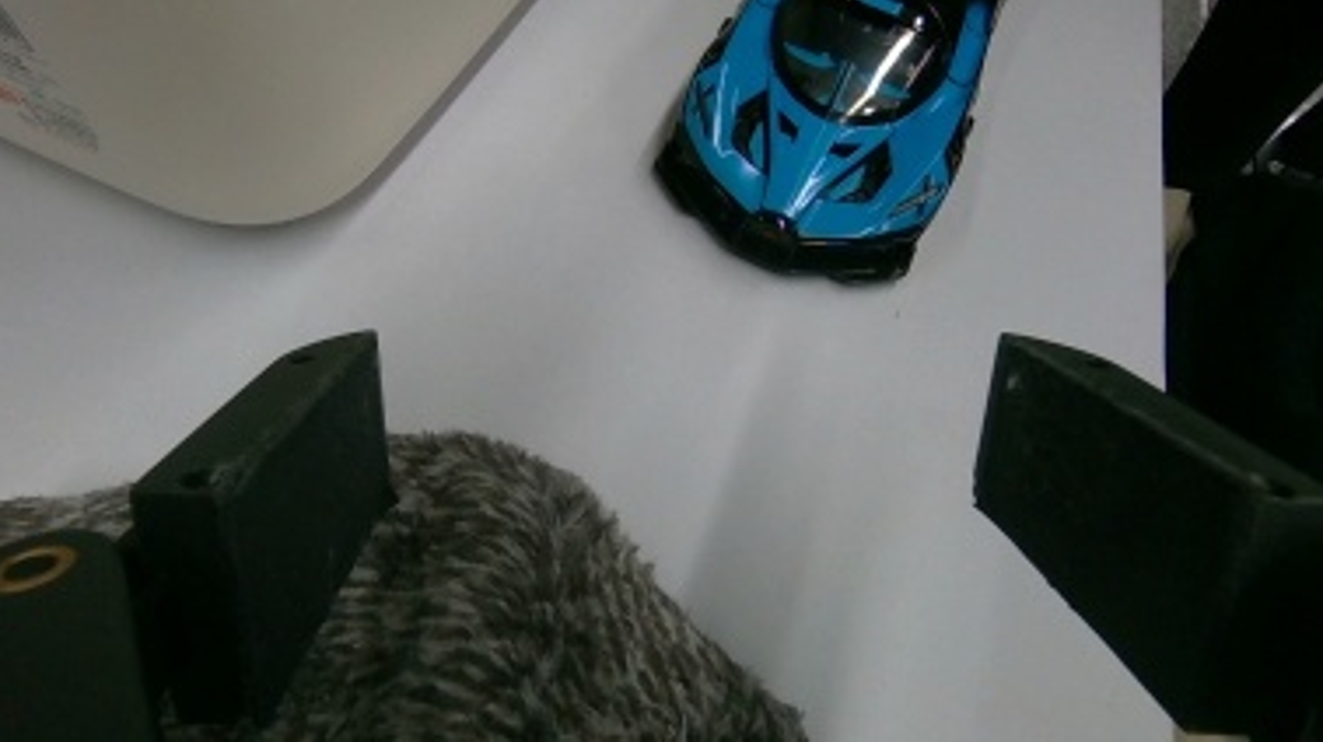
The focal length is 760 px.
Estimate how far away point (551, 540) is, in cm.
10.7
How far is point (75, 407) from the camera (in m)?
0.151
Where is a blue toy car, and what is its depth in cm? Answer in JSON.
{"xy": [810, 159], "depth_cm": 17.7}
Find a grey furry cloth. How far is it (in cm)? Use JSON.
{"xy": [505, 635], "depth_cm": 9.0}
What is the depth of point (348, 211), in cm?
18.1
